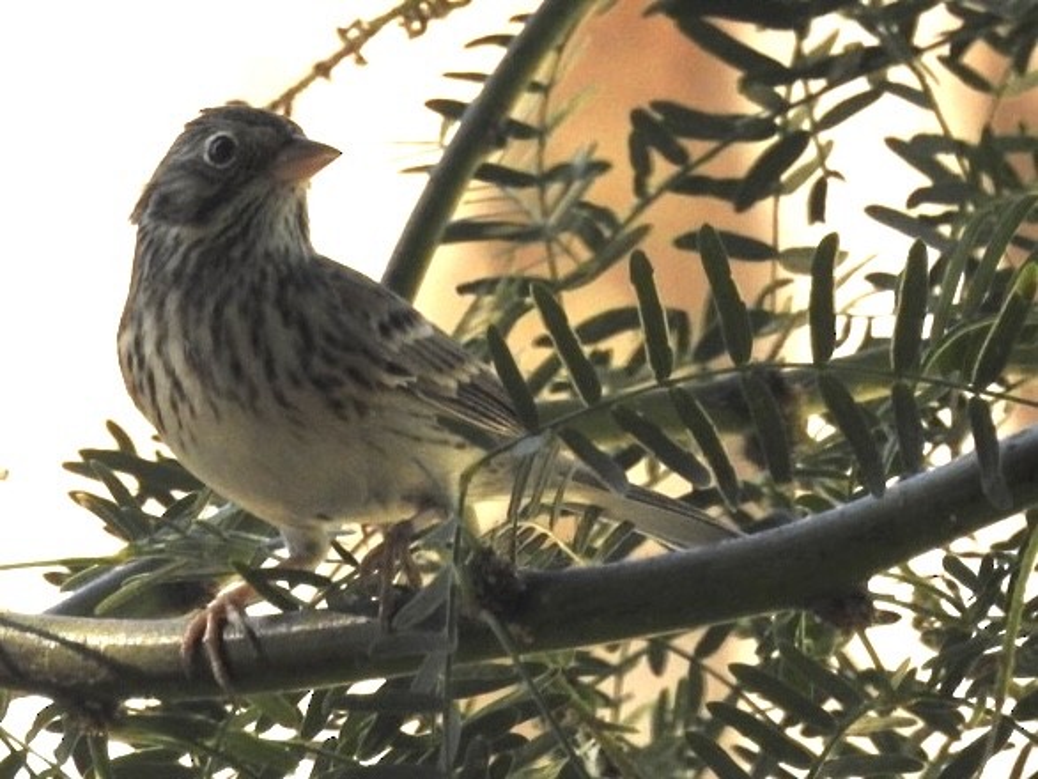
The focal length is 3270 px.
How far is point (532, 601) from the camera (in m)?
0.504
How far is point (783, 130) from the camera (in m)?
0.611
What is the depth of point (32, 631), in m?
0.538
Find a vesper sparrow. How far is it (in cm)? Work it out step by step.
Location: (305, 360)
Opposite edges: (140, 200), (714, 540)
Span in pixels = sqrt((714 - 140)^2 + (540 - 200)^2) = 667 px
Real span: about 14.1 cm
Depth = focal length * real span / span in pixels = 3270 * 14.1 / 667 = 69.1 cm
